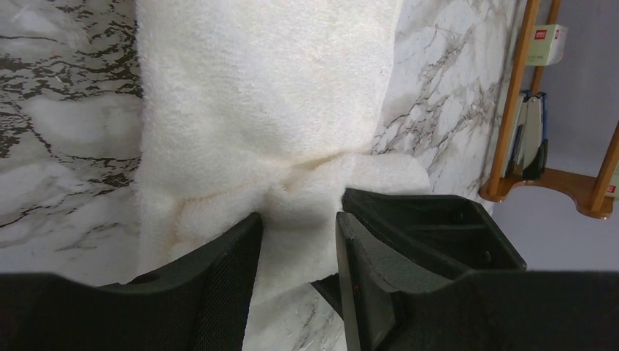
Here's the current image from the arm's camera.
- What's the along-axis gap between the gripper tips and the towel located at [267, 71] in m? Round it. Answer in a sentence.
- I'd say 0.04 metres.
- left or right of the gripper, the towel located at [267, 71]? Tell me briefly.
- From what I can see, left.
